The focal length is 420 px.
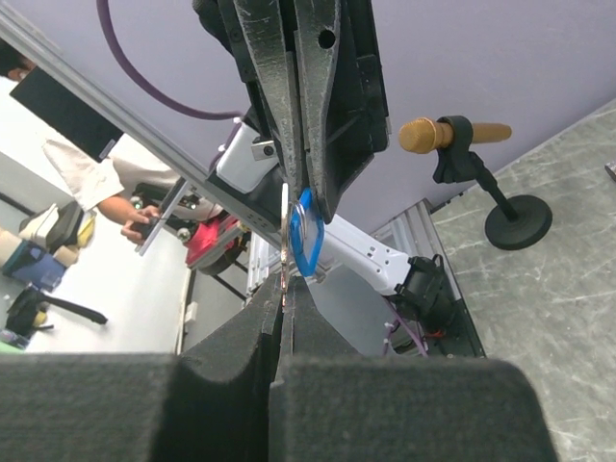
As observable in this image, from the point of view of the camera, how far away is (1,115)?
2.87 m

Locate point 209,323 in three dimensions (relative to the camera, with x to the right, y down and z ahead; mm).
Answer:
(-662, 622, 2788)

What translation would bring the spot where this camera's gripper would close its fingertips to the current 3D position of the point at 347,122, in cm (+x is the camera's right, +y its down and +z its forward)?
(2.7, -7.1, 5.5)

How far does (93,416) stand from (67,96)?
98.4cm

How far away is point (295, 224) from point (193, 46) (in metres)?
0.67

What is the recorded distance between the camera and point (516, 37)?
71.1 centimetres

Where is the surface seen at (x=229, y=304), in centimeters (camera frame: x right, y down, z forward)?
(-52.0, 48.7, 275.6)

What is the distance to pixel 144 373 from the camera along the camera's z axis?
0.106 feet

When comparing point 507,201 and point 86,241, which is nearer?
point 507,201

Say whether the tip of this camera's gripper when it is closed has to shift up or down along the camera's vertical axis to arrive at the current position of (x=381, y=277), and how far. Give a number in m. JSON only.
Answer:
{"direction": "down", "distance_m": 0.051}

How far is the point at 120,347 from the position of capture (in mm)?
2607

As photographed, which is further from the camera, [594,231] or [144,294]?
[144,294]

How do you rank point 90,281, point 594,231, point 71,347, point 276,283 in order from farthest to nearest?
point 90,281 → point 71,347 → point 594,231 → point 276,283

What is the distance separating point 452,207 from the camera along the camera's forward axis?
86.6cm

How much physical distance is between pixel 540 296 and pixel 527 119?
0.37m

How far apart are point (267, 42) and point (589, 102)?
0.82 m

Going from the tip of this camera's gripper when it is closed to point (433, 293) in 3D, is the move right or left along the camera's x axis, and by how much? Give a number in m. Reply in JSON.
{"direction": "right", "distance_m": 0.198}

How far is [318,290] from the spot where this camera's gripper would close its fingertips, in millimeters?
872

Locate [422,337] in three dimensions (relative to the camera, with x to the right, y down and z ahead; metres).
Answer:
(0.198, 0.185, 0.728)

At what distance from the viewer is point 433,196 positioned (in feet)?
3.04

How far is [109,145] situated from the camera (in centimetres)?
91.8

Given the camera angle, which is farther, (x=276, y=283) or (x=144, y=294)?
(x=144, y=294)

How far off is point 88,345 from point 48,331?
231 millimetres

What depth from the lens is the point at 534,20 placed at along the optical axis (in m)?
0.69

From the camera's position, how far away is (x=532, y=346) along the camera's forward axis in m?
0.60

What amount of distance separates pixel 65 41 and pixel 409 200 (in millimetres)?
727

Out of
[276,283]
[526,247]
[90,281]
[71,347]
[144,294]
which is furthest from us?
[144,294]
